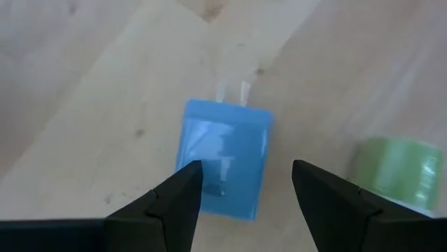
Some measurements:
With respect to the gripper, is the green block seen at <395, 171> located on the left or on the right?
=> right
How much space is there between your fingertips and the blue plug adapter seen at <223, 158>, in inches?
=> 0.6
